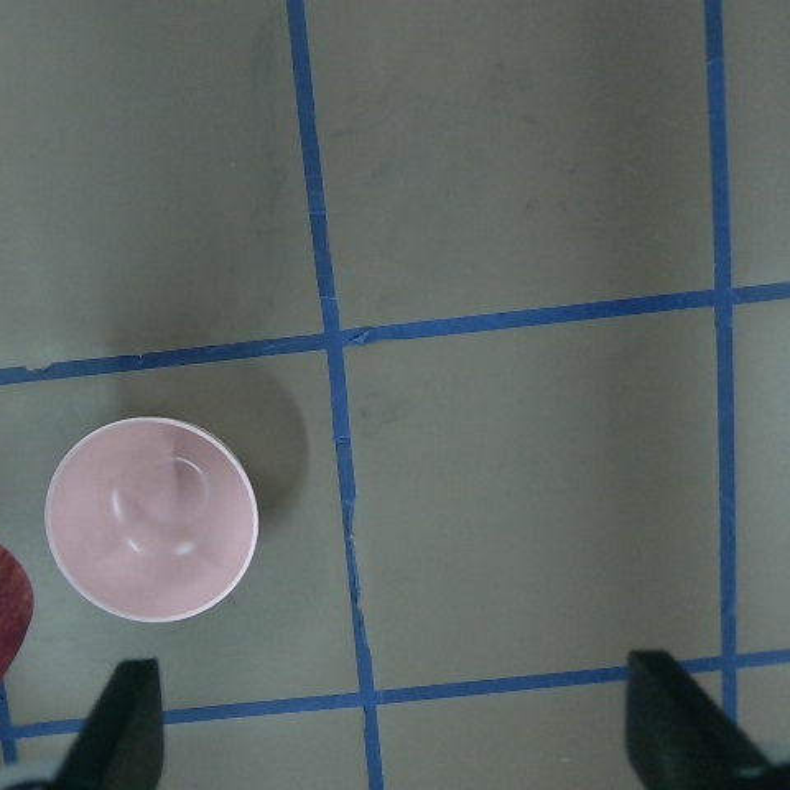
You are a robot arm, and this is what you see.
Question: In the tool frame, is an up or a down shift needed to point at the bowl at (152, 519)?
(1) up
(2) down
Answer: (2)

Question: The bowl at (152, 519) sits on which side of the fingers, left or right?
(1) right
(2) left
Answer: (2)

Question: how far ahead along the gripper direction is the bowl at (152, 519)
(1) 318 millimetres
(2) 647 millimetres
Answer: (1)

